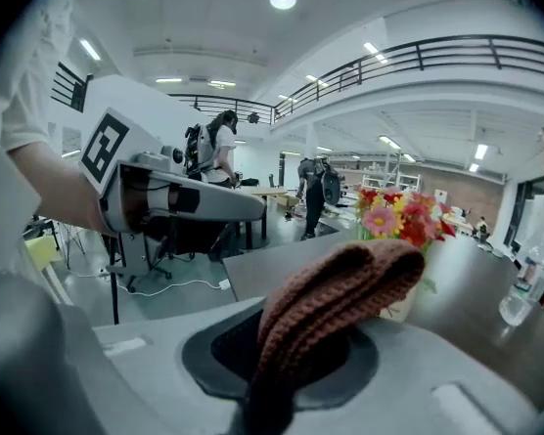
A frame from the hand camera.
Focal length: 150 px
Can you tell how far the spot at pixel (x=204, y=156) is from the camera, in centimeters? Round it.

approximately 111 cm

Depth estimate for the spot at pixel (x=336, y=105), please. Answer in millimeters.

approximately 2511 mm

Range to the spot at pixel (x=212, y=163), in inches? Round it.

approximately 46 in

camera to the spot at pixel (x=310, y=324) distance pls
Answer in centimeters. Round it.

approximately 6 cm

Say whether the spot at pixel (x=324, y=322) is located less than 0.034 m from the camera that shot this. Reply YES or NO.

NO

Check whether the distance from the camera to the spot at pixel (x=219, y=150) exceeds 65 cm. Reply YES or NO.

YES

